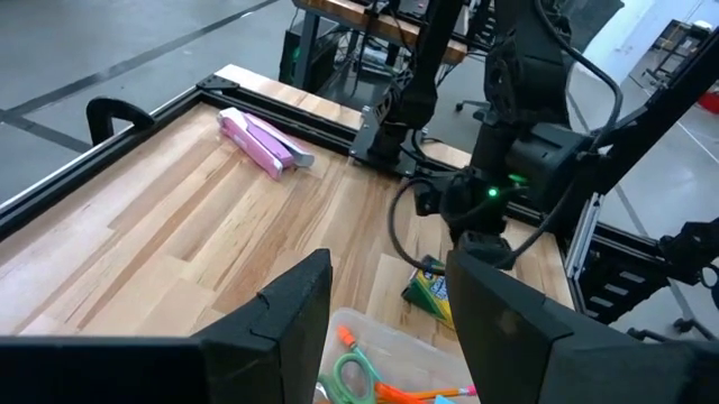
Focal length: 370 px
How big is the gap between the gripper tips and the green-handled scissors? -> ~12.9 inches.
